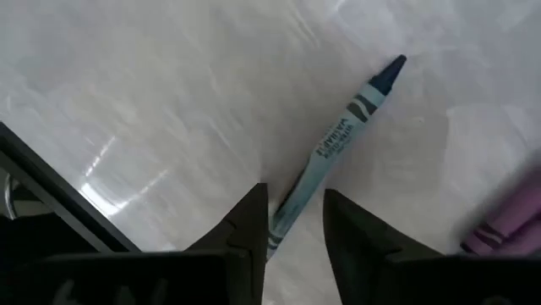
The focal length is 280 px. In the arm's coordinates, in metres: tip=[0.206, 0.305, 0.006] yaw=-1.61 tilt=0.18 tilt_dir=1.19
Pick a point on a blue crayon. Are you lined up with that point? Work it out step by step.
Blue crayon: at (338, 143)
Spot straight below the gripper: (300, 201)
Error right in the picture ≈ 0.012 m
Error up in the picture ≈ 0.025 m
Picture right, in the arm's axes = (cos(yaw), sin(yaw)) = (cos(-1.61), sin(-1.61)) = (-0.039, -0.999)
Picture up, in the arm's axes = (-sin(yaw), cos(yaw)) = (0.999, -0.039)
Move = error right × picture right + error up × picture up = 0.012 × (-0.039, -0.999) + 0.025 × (0.999, -0.039) = (0.025, -0.013) m
New position = tip + move = (0.206, 0.305) + (0.025, -0.013) = (0.231, 0.292) m
Distance to move = √(0.025² + (-0.013)²) = 0.028 m
Lined up (within 0.02 m)? 0.028 ≥ 0.02, so no
